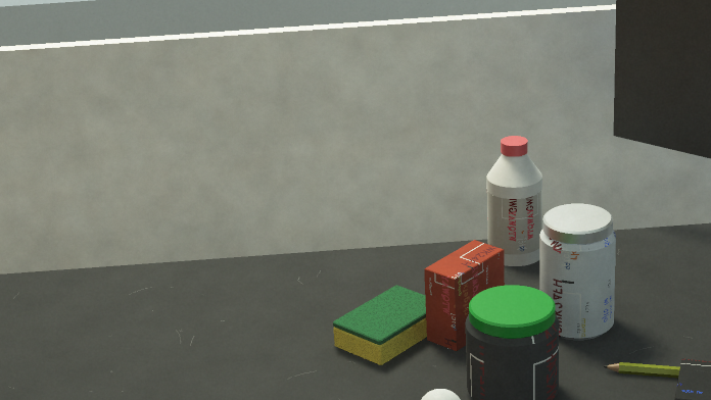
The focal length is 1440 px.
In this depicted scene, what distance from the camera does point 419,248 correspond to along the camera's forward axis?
5.536 feet

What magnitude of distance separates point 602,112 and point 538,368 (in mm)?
728

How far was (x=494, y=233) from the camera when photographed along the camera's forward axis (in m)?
1.628

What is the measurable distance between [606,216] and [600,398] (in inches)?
7.47

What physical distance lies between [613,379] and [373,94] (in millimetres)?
681

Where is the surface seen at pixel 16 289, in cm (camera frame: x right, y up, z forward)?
(-38.8, -10.2, 164.9)

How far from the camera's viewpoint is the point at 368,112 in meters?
1.971

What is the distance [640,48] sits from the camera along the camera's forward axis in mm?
1625

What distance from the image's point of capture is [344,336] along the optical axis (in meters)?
1.471

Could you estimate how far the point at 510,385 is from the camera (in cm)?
133.9

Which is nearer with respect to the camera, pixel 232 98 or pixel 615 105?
pixel 615 105

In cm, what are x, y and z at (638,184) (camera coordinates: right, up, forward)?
(40.1, 2.2, 203.6)

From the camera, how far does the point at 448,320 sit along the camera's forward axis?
4.785 ft

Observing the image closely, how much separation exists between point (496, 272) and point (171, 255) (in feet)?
2.267

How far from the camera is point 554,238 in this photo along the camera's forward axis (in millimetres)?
1437
